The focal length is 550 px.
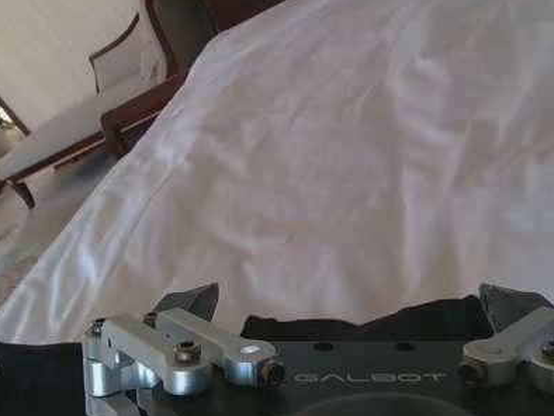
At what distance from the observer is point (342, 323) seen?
0.435 meters

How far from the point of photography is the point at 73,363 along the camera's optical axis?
0.554m

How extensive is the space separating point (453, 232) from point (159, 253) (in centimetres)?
39.8

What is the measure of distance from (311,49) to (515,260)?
0.780 meters

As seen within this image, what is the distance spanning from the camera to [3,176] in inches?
155.01

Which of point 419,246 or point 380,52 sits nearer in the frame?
point 419,246

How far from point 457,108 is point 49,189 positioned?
4115 millimetres

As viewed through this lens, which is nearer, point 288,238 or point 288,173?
point 288,238

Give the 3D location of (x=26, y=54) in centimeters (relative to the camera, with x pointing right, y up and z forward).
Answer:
(-186.3, 115.4, 417.3)

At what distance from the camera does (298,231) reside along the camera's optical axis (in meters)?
0.590

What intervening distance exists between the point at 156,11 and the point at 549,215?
3.002 metres

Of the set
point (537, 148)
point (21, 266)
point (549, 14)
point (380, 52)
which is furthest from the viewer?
point (21, 266)

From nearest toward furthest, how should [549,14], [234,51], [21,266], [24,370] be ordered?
[24,370] → [549,14] → [234,51] → [21,266]

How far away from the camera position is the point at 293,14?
1.393 m

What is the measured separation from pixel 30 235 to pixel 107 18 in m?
1.573

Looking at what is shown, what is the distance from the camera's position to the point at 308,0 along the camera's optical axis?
145.5 centimetres

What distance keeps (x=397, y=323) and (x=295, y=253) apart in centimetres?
21.7

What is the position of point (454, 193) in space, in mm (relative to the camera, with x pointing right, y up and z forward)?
(159, 13, 479)

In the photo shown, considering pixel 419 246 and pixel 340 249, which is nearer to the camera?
pixel 419 246

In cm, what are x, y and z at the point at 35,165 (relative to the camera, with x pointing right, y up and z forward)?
(-162.6, 29.8, 385.1)

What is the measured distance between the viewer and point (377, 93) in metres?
0.744

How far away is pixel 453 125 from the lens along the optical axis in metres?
0.587

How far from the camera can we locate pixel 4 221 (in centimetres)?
418.6
